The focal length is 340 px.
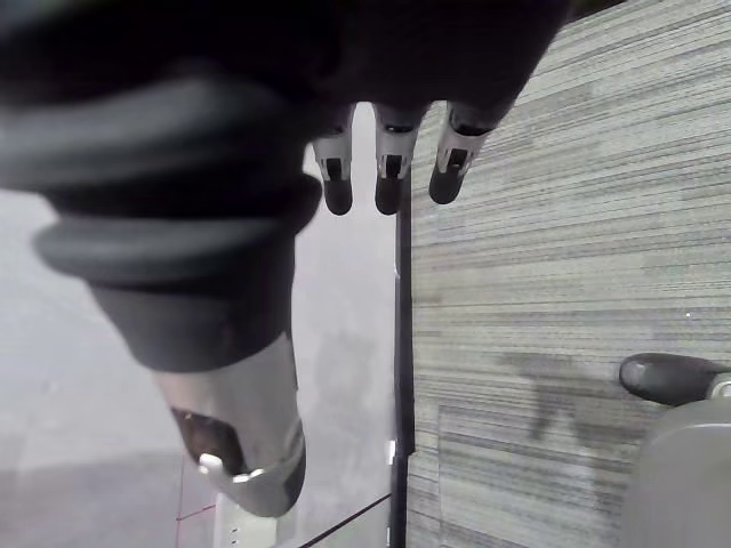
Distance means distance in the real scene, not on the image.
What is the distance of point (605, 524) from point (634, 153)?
22.95 inches

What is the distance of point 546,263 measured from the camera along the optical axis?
2.012ft

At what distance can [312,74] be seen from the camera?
0.043 meters

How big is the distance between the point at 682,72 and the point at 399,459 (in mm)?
833

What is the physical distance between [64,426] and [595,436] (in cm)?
67.4

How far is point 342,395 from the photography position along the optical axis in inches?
22.77

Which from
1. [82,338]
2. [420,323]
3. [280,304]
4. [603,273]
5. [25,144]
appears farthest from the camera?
[420,323]

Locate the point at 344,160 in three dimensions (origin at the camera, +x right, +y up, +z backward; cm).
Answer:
(-0.5, 5.0, -13.8)

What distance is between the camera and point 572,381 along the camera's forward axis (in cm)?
56.2

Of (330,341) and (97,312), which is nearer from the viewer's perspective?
(97,312)

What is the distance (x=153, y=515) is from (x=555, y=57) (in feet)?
3.122

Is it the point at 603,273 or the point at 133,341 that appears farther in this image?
the point at 603,273

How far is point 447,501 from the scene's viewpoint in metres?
0.655

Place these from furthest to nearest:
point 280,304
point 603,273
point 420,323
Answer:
1. point 420,323
2. point 603,273
3. point 280,304

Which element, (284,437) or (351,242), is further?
(351,242)

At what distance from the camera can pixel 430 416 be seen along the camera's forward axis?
70.2cm

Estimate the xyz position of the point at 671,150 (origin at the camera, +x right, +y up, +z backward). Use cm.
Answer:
(49.5, 21.2, -53.7)

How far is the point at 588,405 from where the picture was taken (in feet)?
1.784

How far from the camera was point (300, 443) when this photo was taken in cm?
8.2

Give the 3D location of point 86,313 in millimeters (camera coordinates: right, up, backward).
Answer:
(-246, -26, -314)

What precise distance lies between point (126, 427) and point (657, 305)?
0.702m

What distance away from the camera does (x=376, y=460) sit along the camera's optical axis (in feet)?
2.082

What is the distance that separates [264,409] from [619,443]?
0.642 metres
